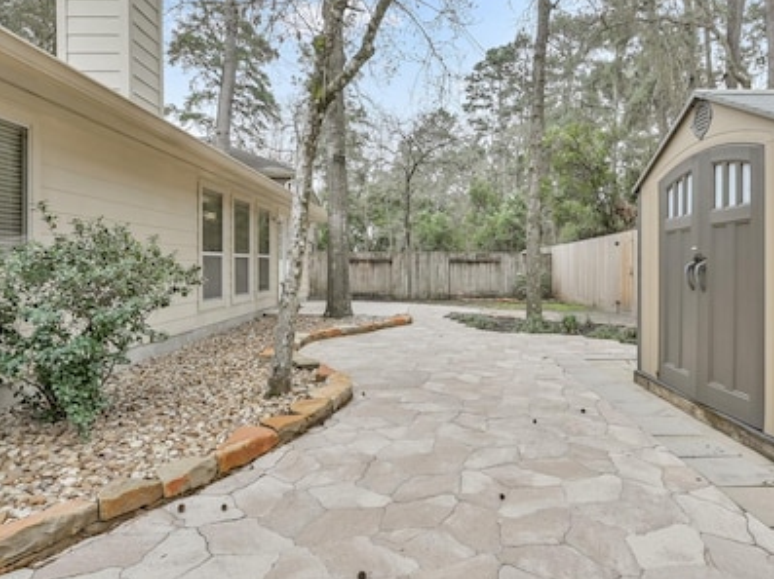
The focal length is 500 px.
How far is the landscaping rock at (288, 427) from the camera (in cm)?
297.9
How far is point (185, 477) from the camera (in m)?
2.326
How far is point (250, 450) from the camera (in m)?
2.647
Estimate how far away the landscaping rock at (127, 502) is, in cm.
210.4
